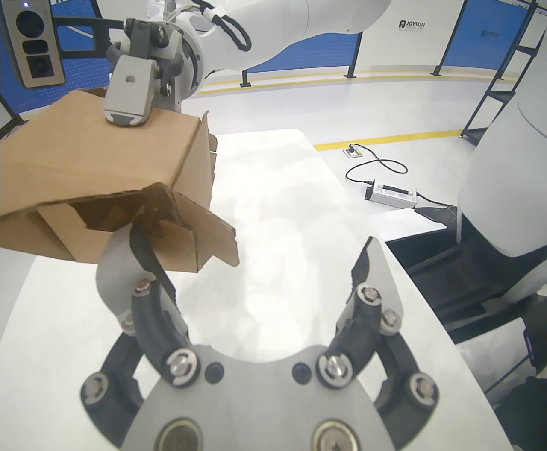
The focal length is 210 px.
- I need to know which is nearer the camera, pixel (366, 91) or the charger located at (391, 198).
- The charger located at (391, 198), by the look of it.
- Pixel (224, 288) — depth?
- I'd estimate 11.6 inches.
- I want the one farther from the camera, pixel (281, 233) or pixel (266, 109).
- The more distant is pixel (266, 109).
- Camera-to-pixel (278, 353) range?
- Estimated at 9.4 inches.
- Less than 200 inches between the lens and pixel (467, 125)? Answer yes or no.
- Yes
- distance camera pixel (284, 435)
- Roughly 1.8 inches from the viewpoint.
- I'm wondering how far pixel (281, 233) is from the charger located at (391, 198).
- About 43.2 inches.
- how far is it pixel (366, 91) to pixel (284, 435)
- It comes to 127.4 inches.
